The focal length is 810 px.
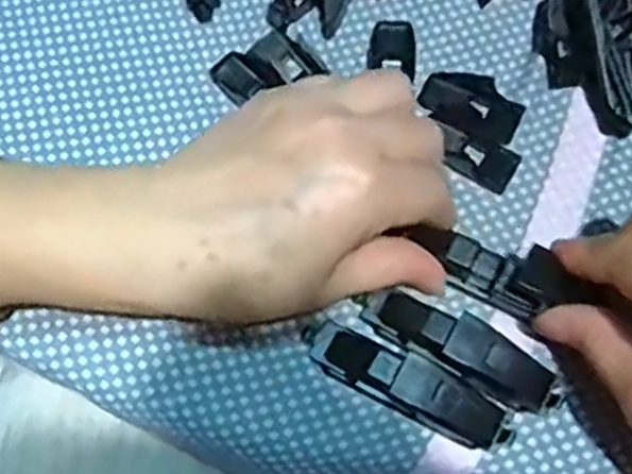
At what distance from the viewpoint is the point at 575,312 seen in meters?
0.27

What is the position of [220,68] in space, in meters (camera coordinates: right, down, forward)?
(-0.040, -0.071, 0.341)

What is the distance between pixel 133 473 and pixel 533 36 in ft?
0.85

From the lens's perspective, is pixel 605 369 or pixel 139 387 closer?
pixel 605 369

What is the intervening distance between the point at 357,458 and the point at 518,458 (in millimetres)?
58

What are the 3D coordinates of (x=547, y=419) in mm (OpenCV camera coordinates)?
(85, 67, 293)

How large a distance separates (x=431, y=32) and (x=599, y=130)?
82 mm

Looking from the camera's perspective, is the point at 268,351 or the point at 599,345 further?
the point at 268,351

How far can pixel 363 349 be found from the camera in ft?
0.96

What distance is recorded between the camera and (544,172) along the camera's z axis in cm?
32.5

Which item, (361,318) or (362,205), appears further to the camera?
(361,318)

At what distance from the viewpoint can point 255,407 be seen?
0.30m

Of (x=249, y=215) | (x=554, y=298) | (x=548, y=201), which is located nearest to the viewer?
(x=249, y=215)

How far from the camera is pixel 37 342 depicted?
0.30 meters

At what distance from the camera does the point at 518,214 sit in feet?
1.05

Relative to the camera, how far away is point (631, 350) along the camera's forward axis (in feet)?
0.81

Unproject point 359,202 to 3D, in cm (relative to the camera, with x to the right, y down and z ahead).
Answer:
(1.3, -1.1, 24.8)

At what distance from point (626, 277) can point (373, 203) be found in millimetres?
81

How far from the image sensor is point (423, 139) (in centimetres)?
27.6

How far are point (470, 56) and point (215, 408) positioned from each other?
0.587 feet

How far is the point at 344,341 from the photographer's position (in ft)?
0.97

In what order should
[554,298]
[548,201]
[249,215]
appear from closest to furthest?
[249,215] < [554,298] < [548,201]

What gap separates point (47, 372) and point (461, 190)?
17.4cm
